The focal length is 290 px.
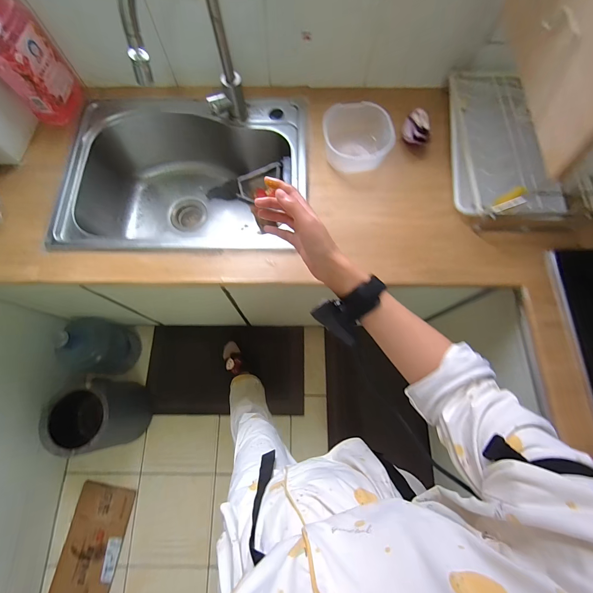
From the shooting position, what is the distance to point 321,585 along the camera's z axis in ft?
0.74

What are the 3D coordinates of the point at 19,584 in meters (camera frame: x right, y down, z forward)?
(-0.917, 0.952, 0.957)

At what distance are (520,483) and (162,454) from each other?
130.6cm

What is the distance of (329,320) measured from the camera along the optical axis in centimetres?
38.8

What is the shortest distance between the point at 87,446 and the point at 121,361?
0.958 feet

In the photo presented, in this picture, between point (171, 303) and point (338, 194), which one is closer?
point (338, 194)

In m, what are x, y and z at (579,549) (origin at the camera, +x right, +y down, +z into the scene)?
(0.167, 0.149, 0.178)

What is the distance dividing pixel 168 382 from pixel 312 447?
66.3 centimetres

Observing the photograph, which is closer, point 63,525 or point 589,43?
point 589,43

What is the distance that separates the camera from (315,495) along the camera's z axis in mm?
394

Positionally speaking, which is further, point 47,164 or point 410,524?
point 47,164

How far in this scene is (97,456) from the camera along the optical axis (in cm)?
110.6

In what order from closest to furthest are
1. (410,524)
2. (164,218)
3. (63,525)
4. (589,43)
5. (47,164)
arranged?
(410,524), (589,43), (47,164), (164,218), (63,525)

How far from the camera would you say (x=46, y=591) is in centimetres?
103.4

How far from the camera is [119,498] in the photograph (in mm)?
1123

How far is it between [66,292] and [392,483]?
4.104 feet

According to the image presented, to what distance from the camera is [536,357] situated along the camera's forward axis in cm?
61.3

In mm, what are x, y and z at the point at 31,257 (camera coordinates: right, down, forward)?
(-586, -86, 634)

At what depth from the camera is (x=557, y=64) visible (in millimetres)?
427

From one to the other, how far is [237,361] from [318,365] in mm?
355

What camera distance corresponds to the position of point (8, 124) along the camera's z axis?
65.0 centimetres

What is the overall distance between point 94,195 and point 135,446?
955 mm

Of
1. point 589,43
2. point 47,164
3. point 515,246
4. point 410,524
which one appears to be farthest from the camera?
point 47,164
